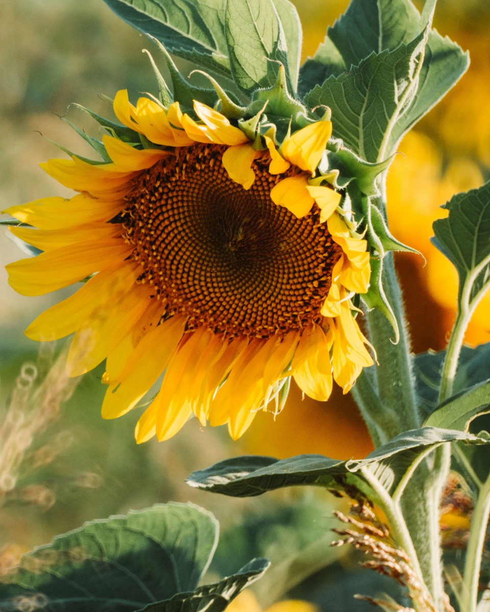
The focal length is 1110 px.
Operator: Would you mind estimating how wide the sunflower head at column 207, row 254 is? (in cm) Digits only.
Robot: 20.2
Operator: What's the distance between the wilting petal at column 143, row 367 and the brown seed disc at column 227, row 246? (in cm) Digits only.
Robot: 8.0
Operator: Which is nearer to us in this shot, the brown seed disc or the large green leaf at column 324, row 468?
Robot: large green leaf
